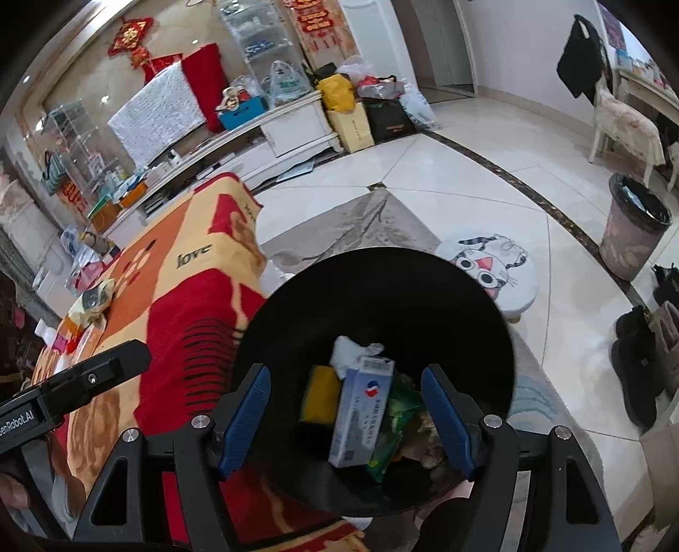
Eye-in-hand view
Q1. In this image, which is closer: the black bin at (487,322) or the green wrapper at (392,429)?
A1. black bin

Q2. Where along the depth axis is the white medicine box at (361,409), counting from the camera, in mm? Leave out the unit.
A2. 261

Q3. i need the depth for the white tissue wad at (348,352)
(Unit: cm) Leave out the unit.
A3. 28

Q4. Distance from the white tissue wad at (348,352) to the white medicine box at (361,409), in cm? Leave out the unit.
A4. 6

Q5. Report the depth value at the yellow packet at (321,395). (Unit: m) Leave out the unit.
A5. 0.27

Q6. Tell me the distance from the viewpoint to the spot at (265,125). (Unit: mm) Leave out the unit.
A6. 1328

